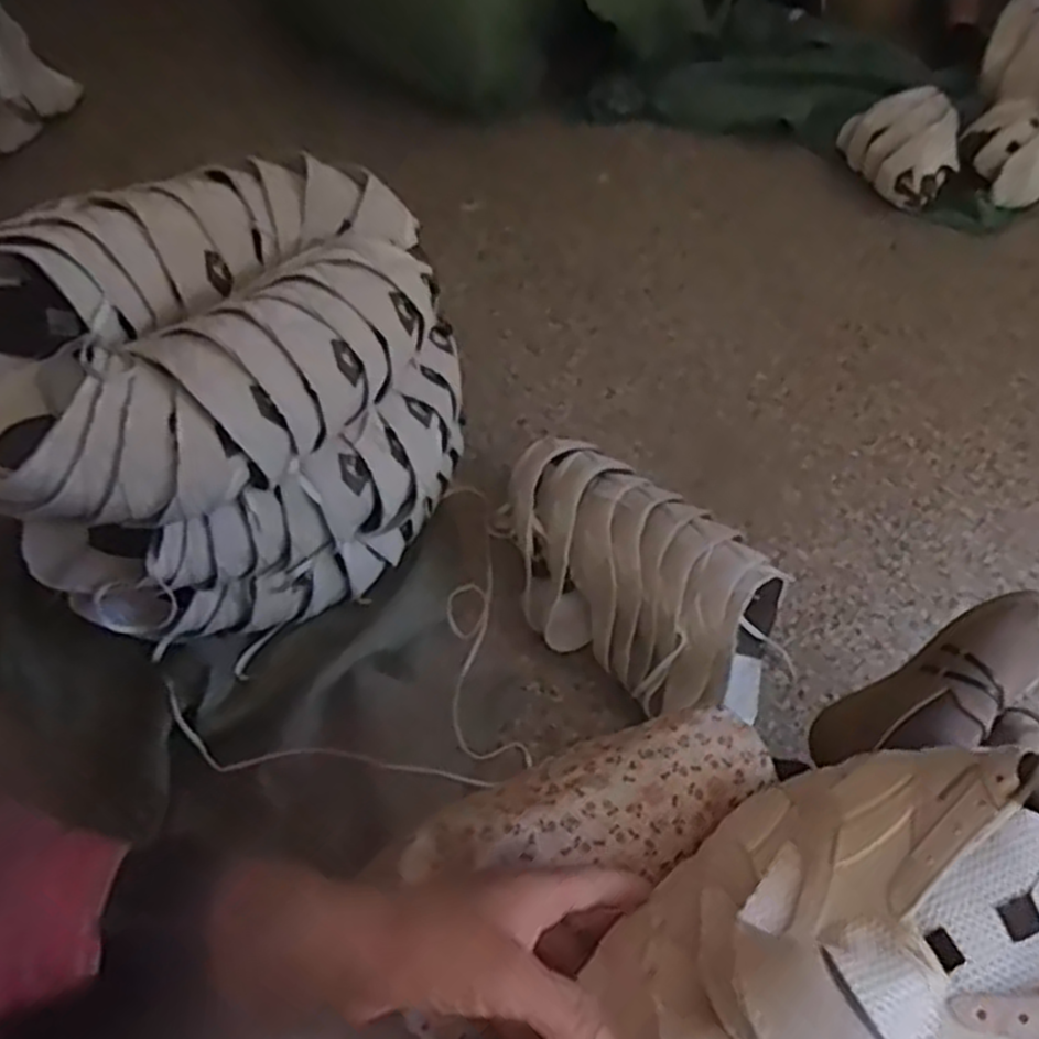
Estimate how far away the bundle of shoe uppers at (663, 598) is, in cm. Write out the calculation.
Edges: (506, 503), (761, 669)
Actual size ≈ 33.2 cm
Size in the image = √((761 − 506)² + (669 − 503)²) = 304 px
Focal length ≈ 880 px
Distance = focal length × actual size / size in the image = 880 × 33.2 / 304 = 96.1 cm
